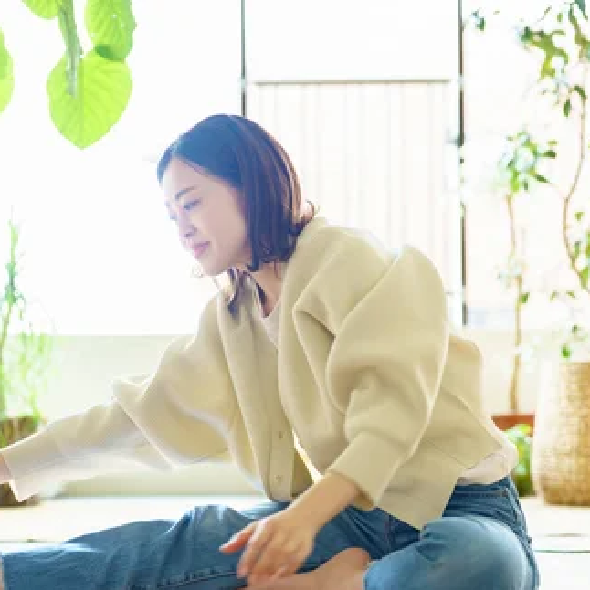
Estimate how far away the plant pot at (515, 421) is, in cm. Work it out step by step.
Endpoints: (494, 422), (534, 420)
Real size ≈ 14.4 cm
Size in pixels = √((534 − 494)² + (422 − 420)²) = 40 px
Focal length ≈ 1220 px
Distance = focal length × real size / size in pixels = 1220 × 14.4 / 40 = 439.2 cm
